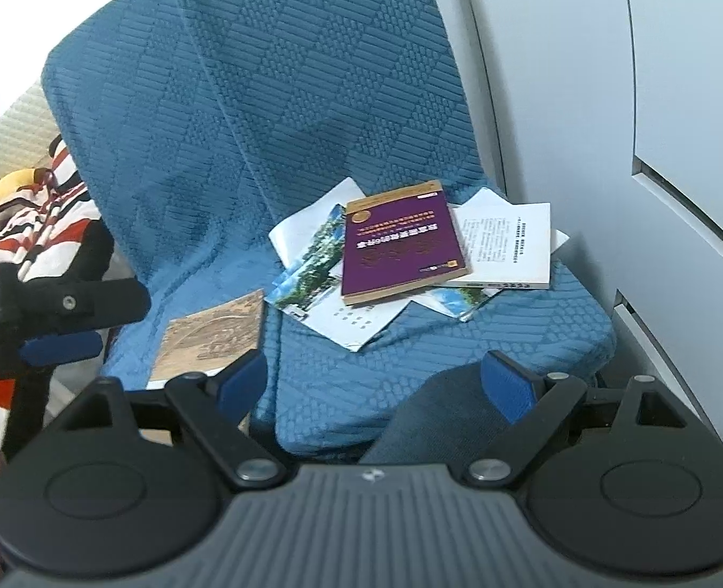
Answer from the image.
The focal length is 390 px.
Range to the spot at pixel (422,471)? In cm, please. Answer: About 5.9 centimeters
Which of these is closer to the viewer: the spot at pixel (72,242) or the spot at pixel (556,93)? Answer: The spot at pixel (556,93)
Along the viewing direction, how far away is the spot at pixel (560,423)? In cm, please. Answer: About 7.0 centimeters
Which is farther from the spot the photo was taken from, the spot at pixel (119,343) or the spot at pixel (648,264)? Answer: The spot at pixel (119,343)
